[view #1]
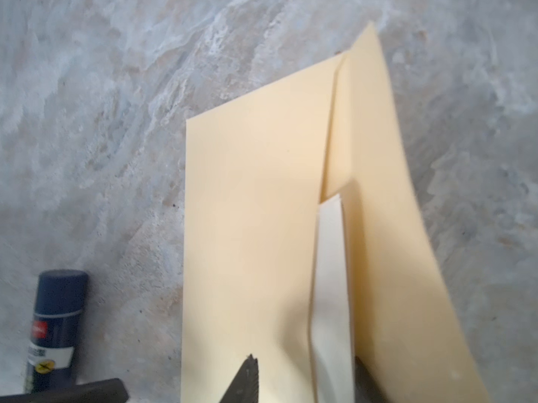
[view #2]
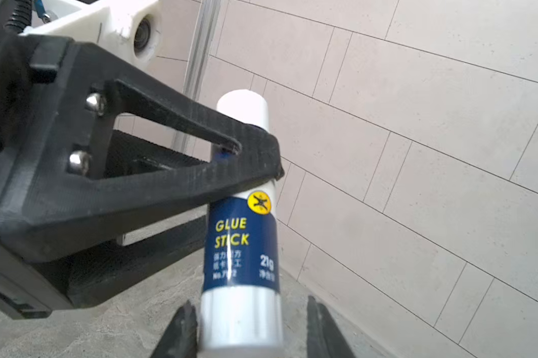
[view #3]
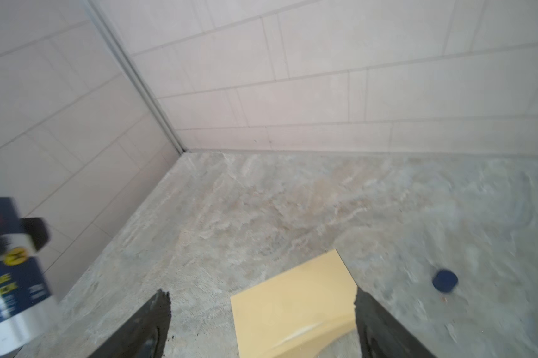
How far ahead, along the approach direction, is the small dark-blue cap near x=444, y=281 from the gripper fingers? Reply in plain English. To be level with the small dark-blue cap near x=444, y=281, the gripper must still advance 0.15 metres.
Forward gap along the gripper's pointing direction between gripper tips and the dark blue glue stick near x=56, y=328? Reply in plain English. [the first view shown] The dark blue glue stick near x=56, y=328 lies ahead of the gripper tips, along the gripper axis, by 0.06 metres.
